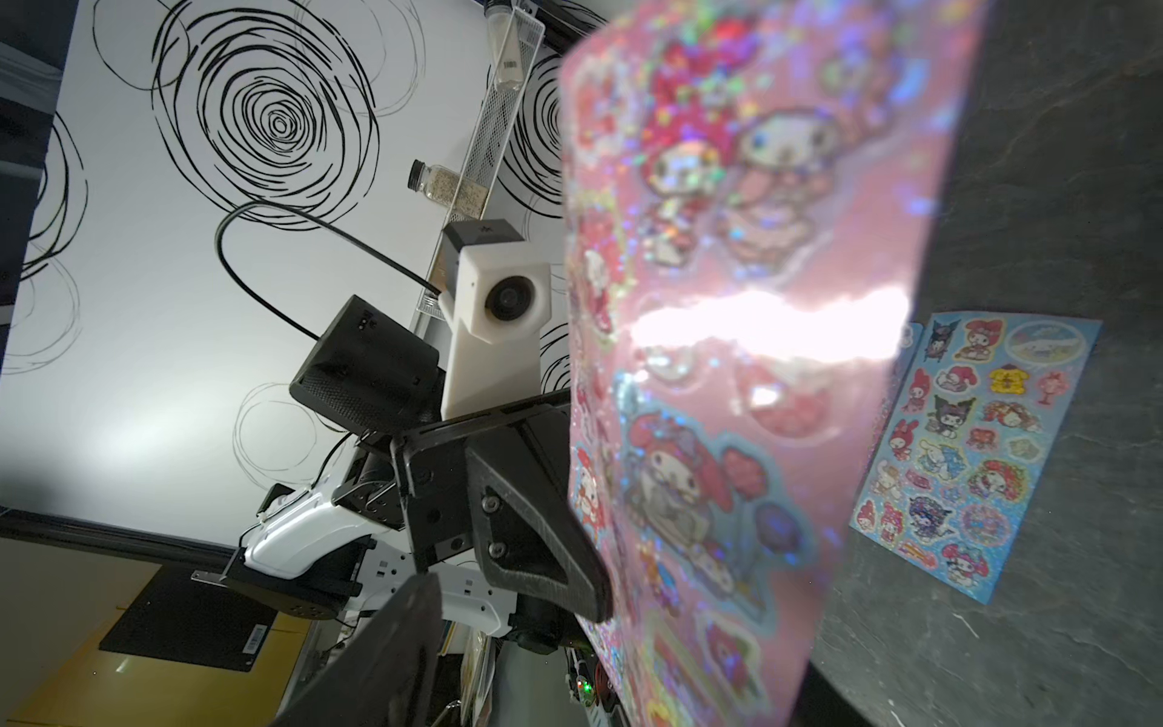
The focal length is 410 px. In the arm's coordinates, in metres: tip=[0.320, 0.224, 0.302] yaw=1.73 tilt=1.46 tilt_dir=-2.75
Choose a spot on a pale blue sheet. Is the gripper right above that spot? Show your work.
Pale blue sheet: at (975, 460)
Where the gripper would land: right of the image
Error right in the image: about 0.010 m, after correcting for the viewing angle (in raw pixels, the point is left of the landing spot)
Error up in the image: about 0.124 m
Image right, in the arm's axes = (cos(yaw), sin(yaw)) = (cos(1.73), sin(1.73)) = (-0.159, 0.987)
Image up, in the arm's axes = (-sin(yaw), cos(yaw)) = (-0.987, -0.159)
Move = error right * image right + error up * image up = 0.010 * (-0.159, 0.987) + 0.124 * (-0.987, -0.159) = (-0.124, -0.010) m
Goal = tip + move = (0.320, 0.224) + (-0.124, -0.010) = (0.196, 0.214) m
Distance to move = sqrt((-0.124)^2 + (-0.010)^2) = 0.124 m
Lined up (within 0.02 m)? 0.124 >= 0.02, so no
